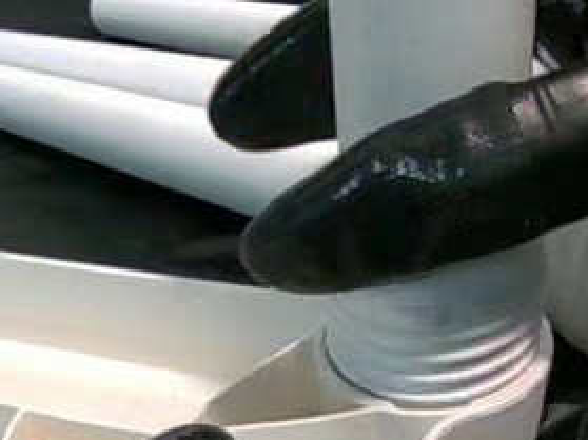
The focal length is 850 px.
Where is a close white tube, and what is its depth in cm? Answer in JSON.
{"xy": [161, 142], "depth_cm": 27.5}
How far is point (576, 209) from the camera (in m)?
0.14
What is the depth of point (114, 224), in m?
0.27
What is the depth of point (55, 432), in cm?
16.4
